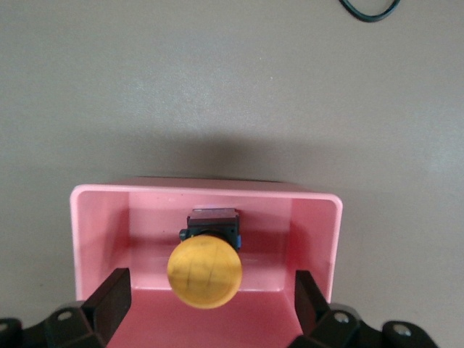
pre-approach fingertip alignment for the yellow cap at (204, 272): 0.4cm left, 1.5cm up
Euclidean distance to the pink bin at (207, 189) from fingertips: 5.4cm
depth of the yellow cap at (204, 272): 13.7cm
